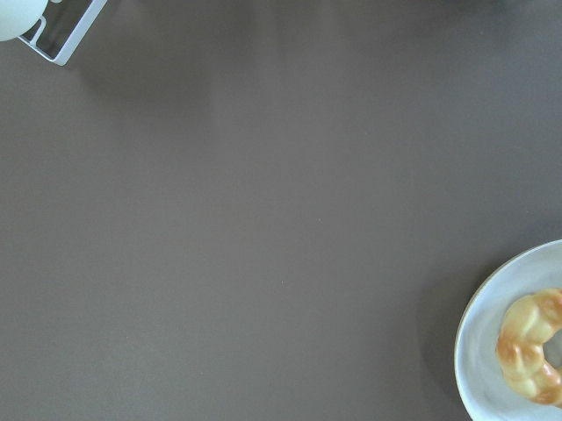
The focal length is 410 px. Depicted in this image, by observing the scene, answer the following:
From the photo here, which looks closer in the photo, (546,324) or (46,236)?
(546,324)

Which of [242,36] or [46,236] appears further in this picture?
[46,236]

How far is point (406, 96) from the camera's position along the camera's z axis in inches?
13.47

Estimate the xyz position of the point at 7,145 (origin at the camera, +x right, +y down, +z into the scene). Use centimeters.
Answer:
(-24.5, -6.1, 36.4)

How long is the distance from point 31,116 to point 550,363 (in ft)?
1.64

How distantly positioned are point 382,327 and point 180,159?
0.760ft

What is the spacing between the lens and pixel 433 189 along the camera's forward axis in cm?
34.9

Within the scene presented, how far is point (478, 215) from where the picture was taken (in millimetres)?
349

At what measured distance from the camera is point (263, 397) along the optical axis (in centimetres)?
37.3

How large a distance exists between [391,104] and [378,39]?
0.06 metres

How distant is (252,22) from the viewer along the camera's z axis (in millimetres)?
343

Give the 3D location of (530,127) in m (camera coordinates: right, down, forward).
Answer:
(0.208, -0.071, 0.339)

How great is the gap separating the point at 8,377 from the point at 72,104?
10.38 inches

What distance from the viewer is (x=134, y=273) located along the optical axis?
36.9 cm

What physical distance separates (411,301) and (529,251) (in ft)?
0.33

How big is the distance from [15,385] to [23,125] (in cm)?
24.4

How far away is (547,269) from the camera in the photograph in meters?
0.34

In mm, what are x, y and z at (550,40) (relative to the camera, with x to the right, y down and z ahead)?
(220, -141, 332)

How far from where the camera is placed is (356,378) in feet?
1.20

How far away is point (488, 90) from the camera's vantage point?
0.34m
